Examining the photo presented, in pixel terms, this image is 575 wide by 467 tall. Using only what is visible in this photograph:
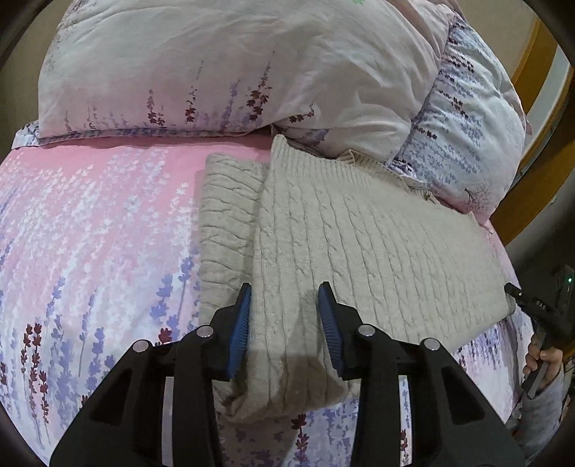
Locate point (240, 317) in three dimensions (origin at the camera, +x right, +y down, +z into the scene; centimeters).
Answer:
(-2.0, 3.7, 9.1)

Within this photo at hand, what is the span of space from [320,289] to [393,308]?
65 mm

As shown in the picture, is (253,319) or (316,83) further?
(316,83)

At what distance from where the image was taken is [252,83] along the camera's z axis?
0.164 m

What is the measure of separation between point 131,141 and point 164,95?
68 mm

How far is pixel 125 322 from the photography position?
0.094 m

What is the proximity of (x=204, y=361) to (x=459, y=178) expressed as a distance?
0.435m

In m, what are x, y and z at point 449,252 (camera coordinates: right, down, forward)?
(0.187, 0.021, 0.203)

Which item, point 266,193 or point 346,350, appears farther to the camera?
point 266,193

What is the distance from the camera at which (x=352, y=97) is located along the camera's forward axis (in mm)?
188

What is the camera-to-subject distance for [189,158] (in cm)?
18.8

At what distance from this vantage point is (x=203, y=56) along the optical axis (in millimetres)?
128

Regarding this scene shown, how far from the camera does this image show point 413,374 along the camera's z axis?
0.200 feet

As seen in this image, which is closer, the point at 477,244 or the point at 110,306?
the point at 110,306

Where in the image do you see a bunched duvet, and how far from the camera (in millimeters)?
(234,65), 143 millimeters

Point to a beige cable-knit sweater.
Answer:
[359, 244]

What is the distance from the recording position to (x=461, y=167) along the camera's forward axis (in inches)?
11.26

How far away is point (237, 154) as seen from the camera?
20.9cm

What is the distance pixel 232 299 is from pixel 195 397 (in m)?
0.072
